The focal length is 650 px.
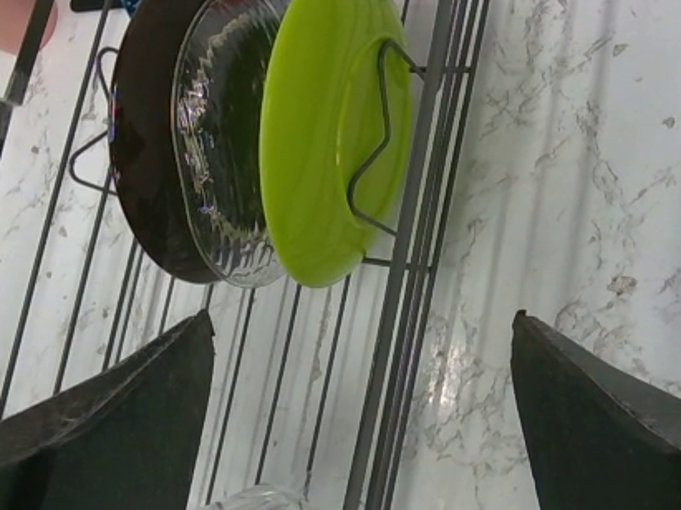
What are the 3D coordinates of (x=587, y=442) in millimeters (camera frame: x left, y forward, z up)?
(-38, 98, -29)

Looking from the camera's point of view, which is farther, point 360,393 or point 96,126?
point 96,126

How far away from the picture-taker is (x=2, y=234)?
0.533m

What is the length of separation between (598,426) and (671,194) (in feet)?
0.795

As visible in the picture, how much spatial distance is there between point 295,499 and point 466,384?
101 mm

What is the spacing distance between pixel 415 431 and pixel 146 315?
205 millimetres

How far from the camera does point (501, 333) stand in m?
0.325

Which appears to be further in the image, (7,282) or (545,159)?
(7,282)

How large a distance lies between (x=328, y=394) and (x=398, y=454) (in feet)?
0.170

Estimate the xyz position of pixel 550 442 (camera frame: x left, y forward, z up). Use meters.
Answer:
(-0.039, 0.117, -0.034)

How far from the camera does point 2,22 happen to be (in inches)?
20.40

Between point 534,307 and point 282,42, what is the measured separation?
0.584ft

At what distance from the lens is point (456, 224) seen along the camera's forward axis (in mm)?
347

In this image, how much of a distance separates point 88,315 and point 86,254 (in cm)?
4.5

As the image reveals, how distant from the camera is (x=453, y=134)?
0.355 meters

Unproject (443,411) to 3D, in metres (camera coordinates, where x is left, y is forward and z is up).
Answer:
(-0.053, 0.332, -0.080)

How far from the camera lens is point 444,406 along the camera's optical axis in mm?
332

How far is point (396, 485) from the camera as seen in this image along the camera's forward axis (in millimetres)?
337

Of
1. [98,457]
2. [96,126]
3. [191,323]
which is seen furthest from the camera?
[96,126]

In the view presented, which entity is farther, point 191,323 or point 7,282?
point 7,282

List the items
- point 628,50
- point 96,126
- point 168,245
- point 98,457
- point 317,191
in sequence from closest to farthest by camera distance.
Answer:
point 98,457
point 317,191
point 168,245
point 628,50
point 96,126

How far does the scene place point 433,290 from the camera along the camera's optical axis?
344 millimetres

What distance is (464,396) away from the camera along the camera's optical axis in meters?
0.328
